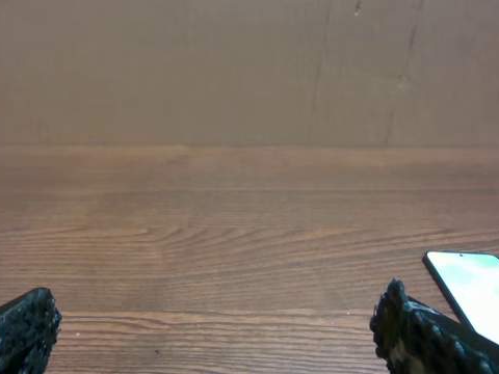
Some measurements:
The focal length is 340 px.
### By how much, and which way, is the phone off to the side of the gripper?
0.244 meters to the right, approximately.

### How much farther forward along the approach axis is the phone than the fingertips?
Estimated 0.151 meters.

